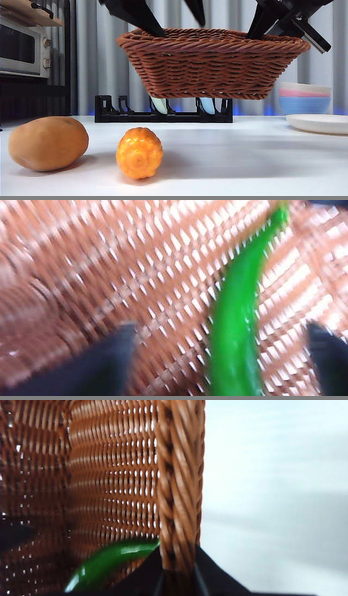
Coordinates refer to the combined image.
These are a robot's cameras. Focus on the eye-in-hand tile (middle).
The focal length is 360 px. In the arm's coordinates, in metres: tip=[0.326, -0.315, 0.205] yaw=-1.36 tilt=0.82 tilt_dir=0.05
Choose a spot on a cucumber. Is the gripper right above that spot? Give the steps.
Cucumber: at (240, 370)
Going straight down, the gripper lands at: (210, 348)
Gap right in the image ≈ 0.012 m
Gap up in the image ≈ -0.010 m
Image right, in the arm's axes = (cos(yaw), sin(yaw)) = (cos(-1.36), sin(-1.36)) = (0.209, -0.978)
Image up, in the arm's axes = (-sin(yaw), cos(yaw)) = (0.978, 0.209)
Move = gap right * image right + gap up * image up = 0.012 * (0.209, -0.978) + (-0.010) * (0.978, 0.209) = (-0.007, -0.014) m
Goal = tip + move = (0.326, -0.315) + (-0.007, -0.014) = (0.319, -0.329) m
Distance to move = sqrt((-0.007)^2 + (-0.014)^2) = 0.016 m
Lined up (within 0.02 m)? 0.016 < 0.02, so yes
